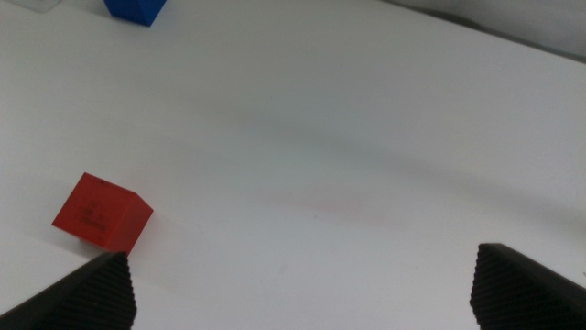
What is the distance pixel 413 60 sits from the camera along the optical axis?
46.7cm

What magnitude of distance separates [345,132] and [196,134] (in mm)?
155

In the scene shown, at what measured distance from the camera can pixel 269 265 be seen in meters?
0.377

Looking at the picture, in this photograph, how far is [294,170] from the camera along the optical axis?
1.357 feet

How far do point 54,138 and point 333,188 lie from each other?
290mm

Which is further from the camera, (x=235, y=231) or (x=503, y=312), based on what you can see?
(x=235, y=231)

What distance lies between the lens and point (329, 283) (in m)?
0.370

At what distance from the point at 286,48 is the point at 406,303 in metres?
0.298

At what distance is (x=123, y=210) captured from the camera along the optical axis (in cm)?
34.0

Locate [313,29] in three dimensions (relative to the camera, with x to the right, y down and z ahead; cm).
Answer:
(3.1, -16.0, 48.4)

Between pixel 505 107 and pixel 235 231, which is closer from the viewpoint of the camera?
pixel 235 231

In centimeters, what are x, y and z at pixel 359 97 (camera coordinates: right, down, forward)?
(7.9, -7.5, 44.8)

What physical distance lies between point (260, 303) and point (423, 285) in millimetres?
146

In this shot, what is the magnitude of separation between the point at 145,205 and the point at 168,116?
0.110 metres

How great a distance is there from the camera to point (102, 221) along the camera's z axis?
337mm

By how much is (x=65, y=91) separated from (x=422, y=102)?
0.385 metres

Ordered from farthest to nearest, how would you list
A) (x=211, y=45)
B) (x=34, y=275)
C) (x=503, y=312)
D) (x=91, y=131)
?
(x=211, y=45)
(x=91, y=131)
(x=34, y=275)
(x=503, y=312)

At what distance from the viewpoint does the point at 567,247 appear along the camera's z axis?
38.3 centimetres

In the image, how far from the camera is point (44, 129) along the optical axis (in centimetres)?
43.1

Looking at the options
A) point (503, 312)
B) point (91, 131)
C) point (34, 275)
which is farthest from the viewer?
point (91, 131)

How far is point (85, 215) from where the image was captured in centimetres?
34.0

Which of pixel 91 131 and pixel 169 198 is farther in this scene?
pixel 91 131

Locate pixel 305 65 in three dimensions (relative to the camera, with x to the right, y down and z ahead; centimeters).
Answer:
(2.1, -11.4, 46.5)
